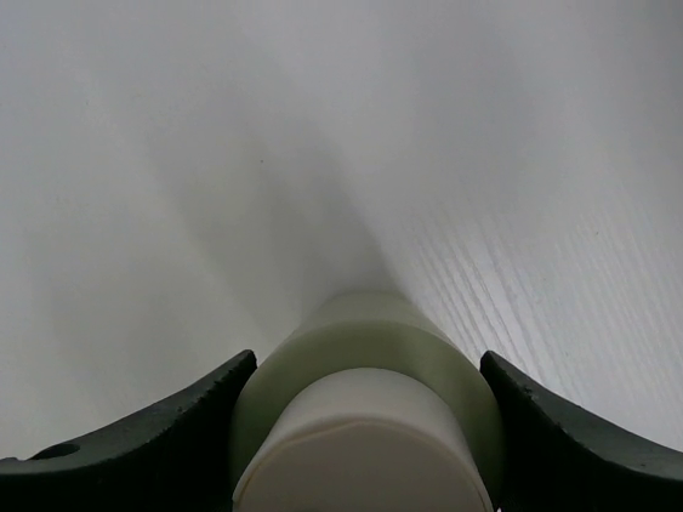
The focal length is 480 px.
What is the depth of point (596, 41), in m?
0.226
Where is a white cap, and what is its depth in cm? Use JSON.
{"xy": [360, 488], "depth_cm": 7.8}
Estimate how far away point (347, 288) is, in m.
0.232
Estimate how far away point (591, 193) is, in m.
0.231
